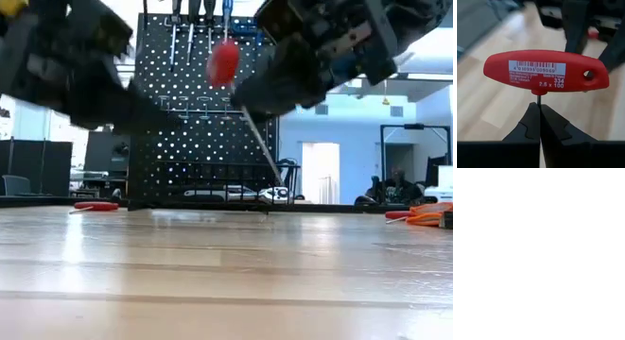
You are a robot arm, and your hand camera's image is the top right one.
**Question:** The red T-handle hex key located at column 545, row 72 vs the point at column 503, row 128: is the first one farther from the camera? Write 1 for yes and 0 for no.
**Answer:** 0

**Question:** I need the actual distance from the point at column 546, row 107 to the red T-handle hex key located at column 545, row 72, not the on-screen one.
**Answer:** 2.4 centimetres.

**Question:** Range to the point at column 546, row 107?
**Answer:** 9.7 centimetres.

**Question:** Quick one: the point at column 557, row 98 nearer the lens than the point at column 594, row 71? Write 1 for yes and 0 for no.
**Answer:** 0

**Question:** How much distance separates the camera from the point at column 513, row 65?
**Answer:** 9.0 centimetres.

